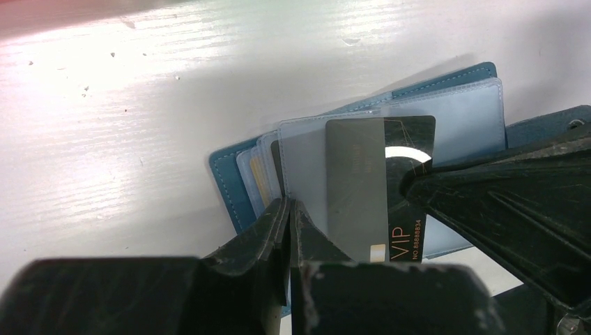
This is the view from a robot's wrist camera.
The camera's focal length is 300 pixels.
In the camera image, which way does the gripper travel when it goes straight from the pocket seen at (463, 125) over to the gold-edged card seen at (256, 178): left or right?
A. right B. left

B

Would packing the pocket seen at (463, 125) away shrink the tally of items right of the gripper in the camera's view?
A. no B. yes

B

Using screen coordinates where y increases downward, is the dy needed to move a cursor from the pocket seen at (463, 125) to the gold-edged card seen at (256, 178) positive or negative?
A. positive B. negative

A

